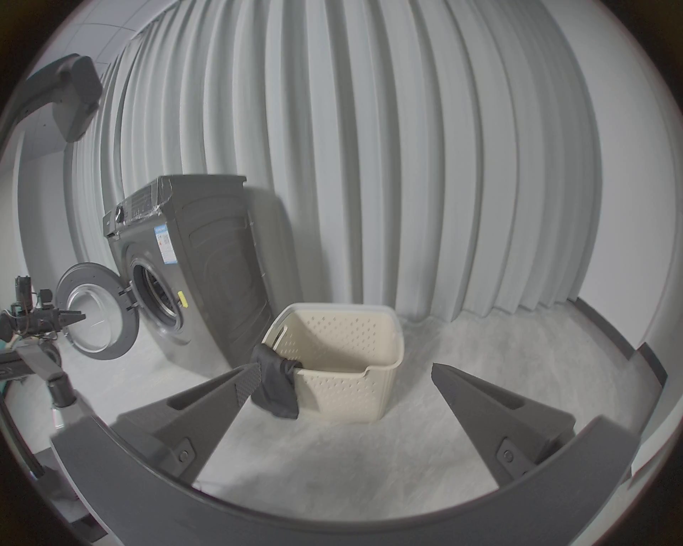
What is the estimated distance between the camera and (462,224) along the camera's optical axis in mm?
754

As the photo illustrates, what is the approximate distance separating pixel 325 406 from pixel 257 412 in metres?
0.312

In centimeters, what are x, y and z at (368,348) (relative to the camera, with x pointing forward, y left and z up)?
(67.6, -9.8, -29.4)

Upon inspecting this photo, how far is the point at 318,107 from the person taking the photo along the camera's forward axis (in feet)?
2.118

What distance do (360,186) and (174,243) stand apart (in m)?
0.738

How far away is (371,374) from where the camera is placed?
40.1 centimetres

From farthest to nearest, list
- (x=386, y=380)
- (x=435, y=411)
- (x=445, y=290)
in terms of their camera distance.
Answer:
(x=445, y=290)
(x=435, y=411)
(x=386, y=380)

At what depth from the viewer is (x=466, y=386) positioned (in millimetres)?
67

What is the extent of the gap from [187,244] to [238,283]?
26.5 cm

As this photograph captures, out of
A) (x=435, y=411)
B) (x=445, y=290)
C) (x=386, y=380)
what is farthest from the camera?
(x=445, y=290)

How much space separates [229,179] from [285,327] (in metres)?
0.593

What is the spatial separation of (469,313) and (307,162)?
1258 millimetres

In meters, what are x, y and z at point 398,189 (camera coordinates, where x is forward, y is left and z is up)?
(0.770, -0.250, 0.371)

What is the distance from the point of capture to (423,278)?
0.878 meters

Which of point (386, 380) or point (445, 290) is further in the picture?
point (445, 290)

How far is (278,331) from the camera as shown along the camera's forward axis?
0.570 meters

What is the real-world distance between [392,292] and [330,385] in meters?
0.623

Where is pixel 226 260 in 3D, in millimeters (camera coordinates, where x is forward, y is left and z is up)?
(601, 417, 40)

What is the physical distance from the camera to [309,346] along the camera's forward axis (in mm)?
723

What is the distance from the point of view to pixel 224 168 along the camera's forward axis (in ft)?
2.539

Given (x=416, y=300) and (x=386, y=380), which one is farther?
(x=416, y=300)

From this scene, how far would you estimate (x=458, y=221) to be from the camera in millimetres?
764
